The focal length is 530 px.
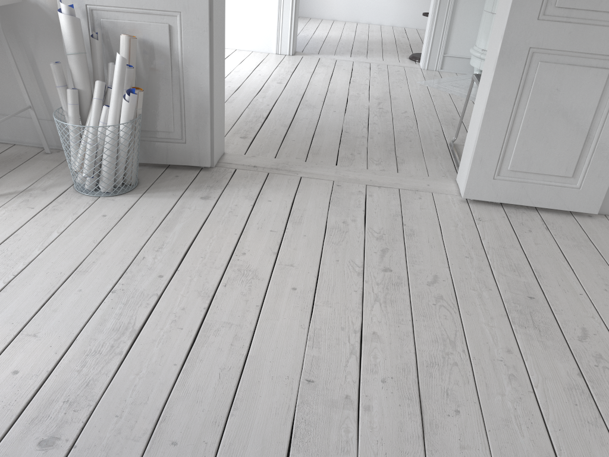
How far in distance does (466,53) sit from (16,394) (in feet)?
16.4

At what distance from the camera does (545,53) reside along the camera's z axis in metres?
2.30

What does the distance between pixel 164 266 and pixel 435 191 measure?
1.48 metres

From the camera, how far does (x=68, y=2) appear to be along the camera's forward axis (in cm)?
234

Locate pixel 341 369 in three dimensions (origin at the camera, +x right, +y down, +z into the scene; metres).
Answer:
(0.11, 0.43, 1.58)

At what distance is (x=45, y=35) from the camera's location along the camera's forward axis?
258 cm

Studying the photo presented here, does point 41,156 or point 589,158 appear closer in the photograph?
point 589,158

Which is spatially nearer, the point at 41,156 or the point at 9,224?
the point at 9,224

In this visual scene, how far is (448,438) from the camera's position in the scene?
1.39 m

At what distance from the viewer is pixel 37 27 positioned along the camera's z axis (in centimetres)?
256

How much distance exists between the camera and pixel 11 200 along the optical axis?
2.32 meters

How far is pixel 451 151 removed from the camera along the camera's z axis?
331 centimetres

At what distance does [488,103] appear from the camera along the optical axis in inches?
95.4

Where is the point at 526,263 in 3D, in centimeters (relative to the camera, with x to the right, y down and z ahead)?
(93, 15, 220)

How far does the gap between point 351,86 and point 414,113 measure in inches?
30.2

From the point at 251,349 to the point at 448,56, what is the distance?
4.49 m

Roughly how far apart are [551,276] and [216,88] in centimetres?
178

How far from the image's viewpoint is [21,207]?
2276 millimetres

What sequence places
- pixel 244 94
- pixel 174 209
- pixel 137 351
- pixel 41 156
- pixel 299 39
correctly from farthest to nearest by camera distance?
1. pixel 299 39
2. pixel 244 94
3. pixel 41 156
4. pixel 174 209
5. pixel 137 351

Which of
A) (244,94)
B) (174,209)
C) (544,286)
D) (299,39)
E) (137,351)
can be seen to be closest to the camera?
(137,351)

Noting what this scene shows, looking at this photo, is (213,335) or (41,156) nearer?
(213,335)

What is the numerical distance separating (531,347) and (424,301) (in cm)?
38

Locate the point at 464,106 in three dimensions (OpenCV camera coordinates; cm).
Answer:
(101, -76, 331)
